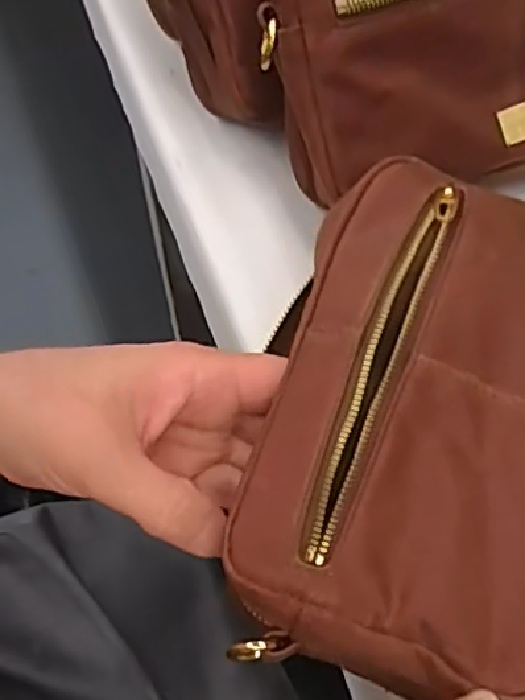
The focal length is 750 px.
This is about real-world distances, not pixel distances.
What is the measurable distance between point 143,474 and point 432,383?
3.94 inches

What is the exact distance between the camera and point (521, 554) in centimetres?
23.5

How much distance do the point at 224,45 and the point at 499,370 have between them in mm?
201

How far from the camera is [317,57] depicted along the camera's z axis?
0.31 meters

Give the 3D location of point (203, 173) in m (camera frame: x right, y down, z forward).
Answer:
(-0.031, -0.090, 0.400)

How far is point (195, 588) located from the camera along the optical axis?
0.56 meters

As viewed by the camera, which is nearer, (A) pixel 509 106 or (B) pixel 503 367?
(B) pixel 503 367

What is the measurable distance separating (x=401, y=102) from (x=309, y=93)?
38mm

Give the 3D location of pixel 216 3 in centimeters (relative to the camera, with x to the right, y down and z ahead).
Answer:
(-2.0, -15.1, 34.6)

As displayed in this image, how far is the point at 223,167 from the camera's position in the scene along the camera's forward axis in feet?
1.31

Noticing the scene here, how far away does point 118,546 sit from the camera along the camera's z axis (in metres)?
0.54

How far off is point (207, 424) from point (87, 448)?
0.170ft

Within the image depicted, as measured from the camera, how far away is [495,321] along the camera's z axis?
10.21 inches

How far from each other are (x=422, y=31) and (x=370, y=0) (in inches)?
1.04

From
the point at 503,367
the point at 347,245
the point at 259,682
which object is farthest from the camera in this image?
the point at 259,682

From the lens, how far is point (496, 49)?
0.33 metres

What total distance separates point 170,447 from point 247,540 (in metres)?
0.06

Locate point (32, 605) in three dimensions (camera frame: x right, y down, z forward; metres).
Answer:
(-0.147, 0.163, 0.462)

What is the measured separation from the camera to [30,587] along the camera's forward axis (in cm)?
47.1

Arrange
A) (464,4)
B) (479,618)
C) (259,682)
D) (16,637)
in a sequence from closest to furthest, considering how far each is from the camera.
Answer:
(479,618), (464,4), (16,637), (259,682)

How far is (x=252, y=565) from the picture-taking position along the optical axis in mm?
237

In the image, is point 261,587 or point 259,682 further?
point 259,682
